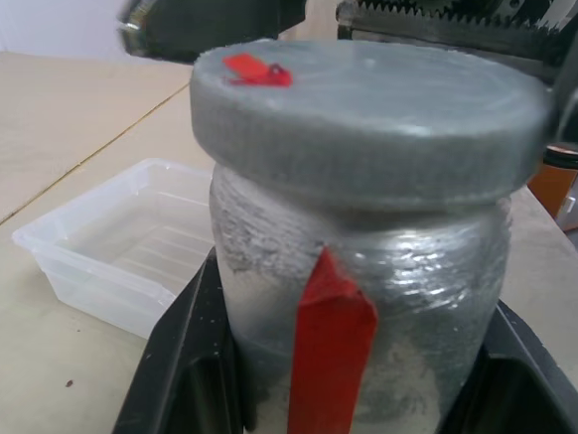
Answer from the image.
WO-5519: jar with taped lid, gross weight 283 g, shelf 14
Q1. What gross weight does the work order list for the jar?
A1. 283 g

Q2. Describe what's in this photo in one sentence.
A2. A silver-grey jar with a grey lid and red tape on it is close to the camera between dark gripper parts, with a clear plastic container on the table behind it.

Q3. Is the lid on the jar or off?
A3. On

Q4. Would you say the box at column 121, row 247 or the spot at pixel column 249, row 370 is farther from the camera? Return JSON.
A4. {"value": "box at column 121, row 247"}

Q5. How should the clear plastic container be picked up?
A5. Gently, by the rim or sides

